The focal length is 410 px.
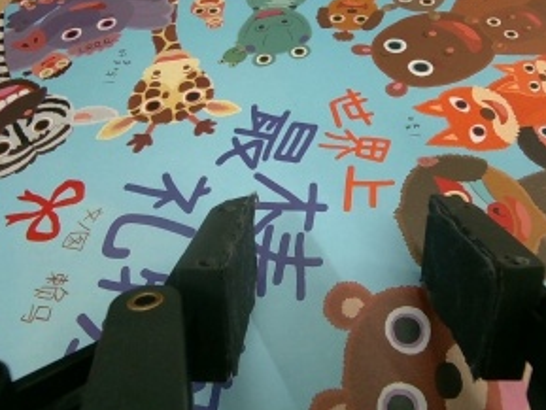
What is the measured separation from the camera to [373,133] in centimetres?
13.5

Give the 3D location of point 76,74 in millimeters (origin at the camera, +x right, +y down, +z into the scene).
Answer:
(-79, -53, 172)

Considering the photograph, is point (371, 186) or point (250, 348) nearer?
point (250, 348)

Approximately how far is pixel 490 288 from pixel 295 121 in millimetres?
93

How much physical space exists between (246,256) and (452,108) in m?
0.09

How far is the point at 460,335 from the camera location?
7.5 cm

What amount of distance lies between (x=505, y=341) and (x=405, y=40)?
0.423 ft

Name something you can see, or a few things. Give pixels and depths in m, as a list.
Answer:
- animal book (286,119): 0.144 m

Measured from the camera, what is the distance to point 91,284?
0.389ft

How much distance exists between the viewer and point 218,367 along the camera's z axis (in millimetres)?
73

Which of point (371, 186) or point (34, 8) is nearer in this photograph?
point (371, 186)

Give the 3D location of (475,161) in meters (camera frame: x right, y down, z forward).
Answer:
(0.063, -0.014, 0.123)

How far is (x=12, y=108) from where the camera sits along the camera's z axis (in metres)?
0.17

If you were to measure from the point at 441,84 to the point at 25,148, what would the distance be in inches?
5.90

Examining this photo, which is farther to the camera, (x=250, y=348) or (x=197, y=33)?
(x=197, y=33)

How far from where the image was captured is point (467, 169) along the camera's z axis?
0.12 meters

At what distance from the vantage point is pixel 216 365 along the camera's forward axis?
7.3 centimetres

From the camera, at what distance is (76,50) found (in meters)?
0.18
